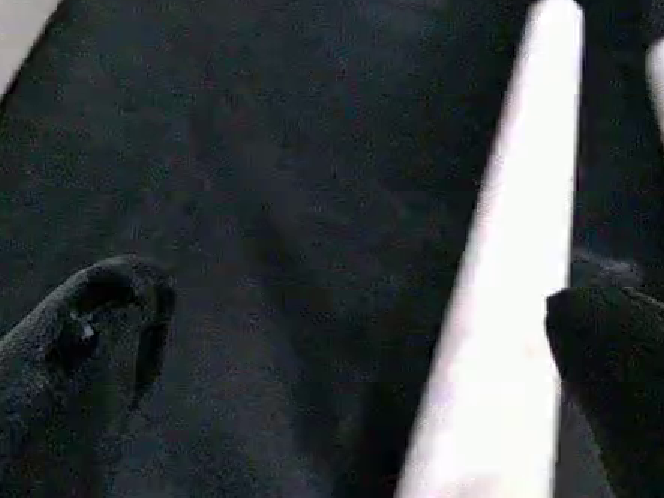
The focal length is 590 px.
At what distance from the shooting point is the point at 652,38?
0.383m

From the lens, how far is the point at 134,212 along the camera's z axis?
9.27 inches

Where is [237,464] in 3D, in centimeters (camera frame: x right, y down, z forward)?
(-2.9, 6.5, 17.7)

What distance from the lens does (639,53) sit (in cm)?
36.7

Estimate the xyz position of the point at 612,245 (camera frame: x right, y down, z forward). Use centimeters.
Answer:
(11.9, -0.2, 25.7)

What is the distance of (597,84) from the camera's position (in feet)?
1.105

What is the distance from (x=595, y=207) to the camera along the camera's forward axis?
27.1cm

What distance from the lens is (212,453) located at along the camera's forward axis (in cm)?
17.8

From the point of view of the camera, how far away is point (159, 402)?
18.7 cm

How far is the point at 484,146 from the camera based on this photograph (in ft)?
0.929
